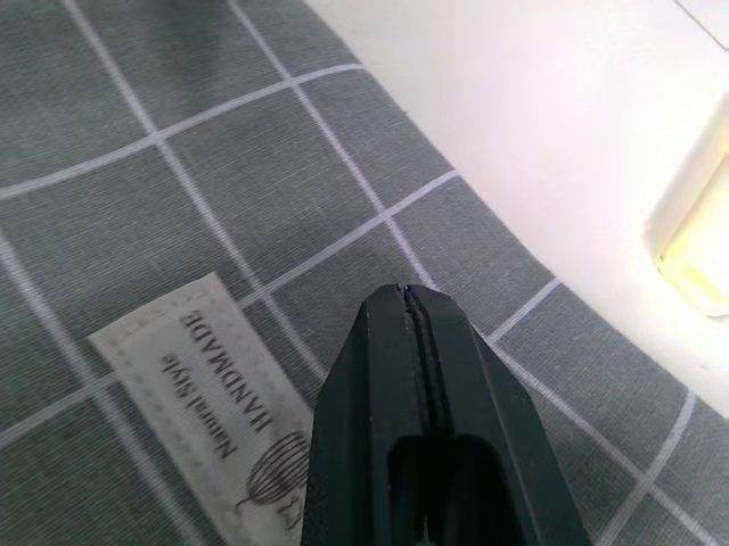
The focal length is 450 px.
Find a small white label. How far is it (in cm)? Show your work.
Pixel: (199, 398)
Edge pixels: (171, 456), (286, 378)
Apparent size = sqrt((286 - 171)^2 + (456 - 378)^2) = 139 px
Actual size ≈ 2.5 cm
Distance from the camera = focal length * actual size / apparent size = 450 * 2.5 / 139 = 8.1 cm
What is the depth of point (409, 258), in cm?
10.9
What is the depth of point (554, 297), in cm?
11.2
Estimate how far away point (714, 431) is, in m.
0.101
